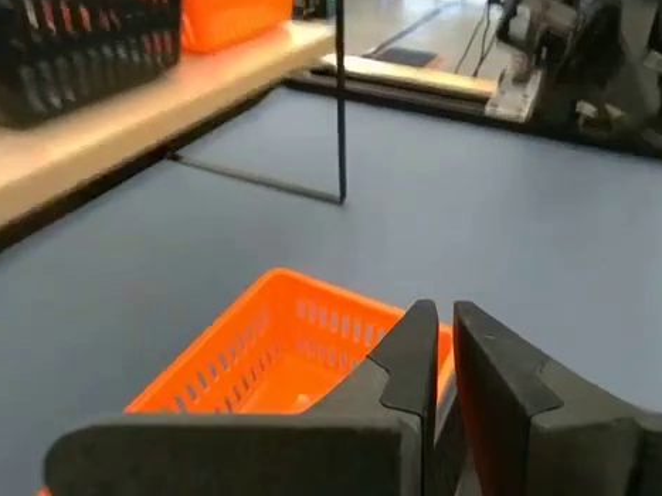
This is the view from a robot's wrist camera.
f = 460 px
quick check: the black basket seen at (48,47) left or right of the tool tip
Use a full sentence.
For alignment with the black basket, the direction of travel is left.
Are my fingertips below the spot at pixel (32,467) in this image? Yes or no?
No.
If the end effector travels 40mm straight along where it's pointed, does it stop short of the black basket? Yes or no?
yes
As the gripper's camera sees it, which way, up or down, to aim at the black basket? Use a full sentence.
To aim directly at the black basket, the end effector must shift, in its own camera frame, up.
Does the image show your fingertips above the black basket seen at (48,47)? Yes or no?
No.
